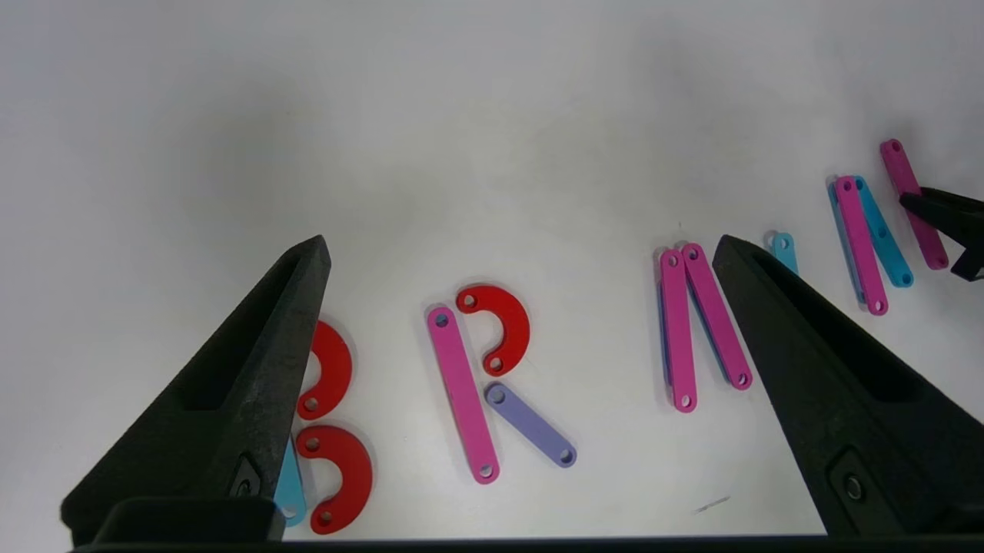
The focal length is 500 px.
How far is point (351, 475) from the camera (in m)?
0.338
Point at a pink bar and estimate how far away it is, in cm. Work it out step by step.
Position in the image: (442, 325)
Edges: (437, 306), (489, 482)
Apparent size = √((489 − 437)² + (482 − 306)²) = 184 px
Real size ≈ 13.4 cm
Distance from the camera = focal length × real size / apparent size = 500 × 13.4 / 184 = 36.4 cm
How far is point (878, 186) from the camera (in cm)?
46.5
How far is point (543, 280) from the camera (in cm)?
38.4
